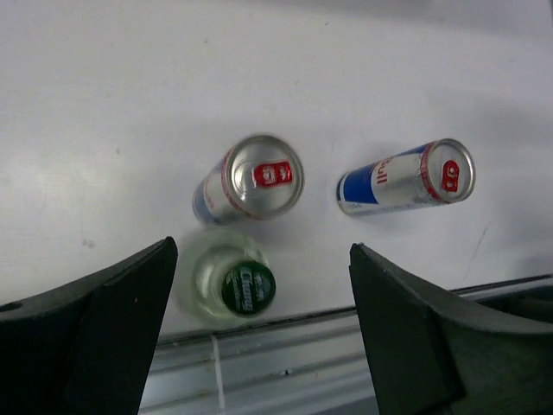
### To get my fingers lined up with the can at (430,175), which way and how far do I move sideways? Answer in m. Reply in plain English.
I need to move sideways to line up with the can at (430,175), and the move is 0.124m right.

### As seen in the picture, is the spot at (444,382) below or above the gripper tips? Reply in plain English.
The spot at (444,382) appears below the gripper tips in the picture.

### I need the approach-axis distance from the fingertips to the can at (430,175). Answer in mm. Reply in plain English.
The along-axis distance from the fingertips to the can at (430,175) works out to 105mm.

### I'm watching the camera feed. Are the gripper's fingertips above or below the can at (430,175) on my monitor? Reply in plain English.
The gripper's fingertips appear below the can at (430,175) in the picture.

